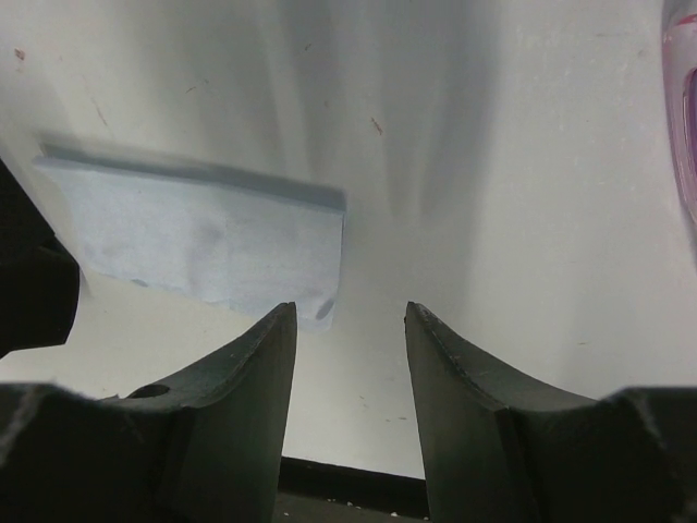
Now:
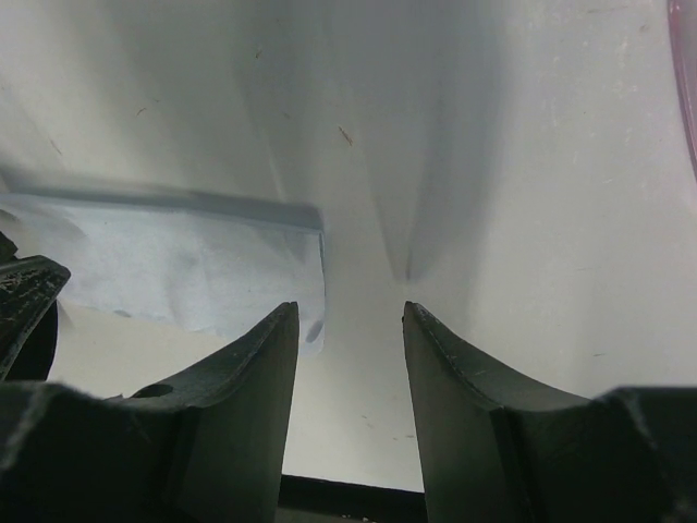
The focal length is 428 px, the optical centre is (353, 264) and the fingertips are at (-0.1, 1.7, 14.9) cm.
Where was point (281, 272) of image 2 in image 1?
[301, 250]
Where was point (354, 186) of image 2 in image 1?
[378, 173]
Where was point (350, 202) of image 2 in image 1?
[372, 186]
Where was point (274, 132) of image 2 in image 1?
[312, 118]
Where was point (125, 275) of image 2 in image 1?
[149, 244]
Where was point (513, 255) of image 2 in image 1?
[512, 245]
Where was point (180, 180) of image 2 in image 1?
[217, 156]
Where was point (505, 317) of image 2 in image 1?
[500, 304]
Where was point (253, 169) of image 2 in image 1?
[287, 150]
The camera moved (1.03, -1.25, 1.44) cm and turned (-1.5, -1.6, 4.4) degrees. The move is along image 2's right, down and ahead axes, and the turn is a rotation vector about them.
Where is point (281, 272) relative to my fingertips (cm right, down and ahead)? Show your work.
Same point in image 1: (301, 250)
Lens distortion: small
Without the rotation = (301, 250) rotated by (1.5, 1.6, -4.4) degrees = (312, 242)
Disparity in x = 312 - 281 = 31 px
Pixels from centre = 312 - 353 = -41 px
Depth = (focal length * move right - pixels from centre * move ahead) / disparity = (428 * 1.03 - (-41) * 1.44) / 31 = (440.84 - (-59.04)) / 31 = 499.88 / 31 = 16.1 cm
Right of the camera = (x - centre x) * depth / focal length = (281 - 353) * 16.1 / 428 = -2.7 cm
Down from the camera = (y - centre y) * depth / focal length = (272 - 264) * 16.1 / 428 = 0.3 cm
Offset = (right, down, depth) - fingertips = (-2.7, 0.3, 16.1) - (-0.1, 1.7, 14.9) = (-2.6, -1.4, 1.2) cm
Is that point where the fingertips would close? no
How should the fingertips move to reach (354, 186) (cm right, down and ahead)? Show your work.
Same point in image 1: (378, 173)
Lens distortion: small
Without the rotation = (378, 173) rotated by (1.5, 1.6, -4.4) degrees = (383, 159)
Disparity in x = 383 - 354 = 29 px
Pixels from centre = 383 - 353 = 30 px
Depth = (focal length * move right - pixels from centre * move ahead) / disparity = (428 * 1.03 - 30 * 1.44) / 29 = (440.84 - 43.2) / 29 = 397.64 / 29 = 13.7 cm
Right of the camera = (x - centre x) * depth / focal length = (354 - 353) * 13.7 / 428 = 0.0 cm
Down from the camera = (y - centre y) * depth / focal length = (186 - 264) * 13.7 / 428 = -2.5 cm
Offset = (right, down, depth) - fingertips = (0.0, -2.5, 13.7) - (-0.1, 1.7, 14.9) = (0.1, -4.2, -1.2) cm
Is that point where the fingertips would close? no
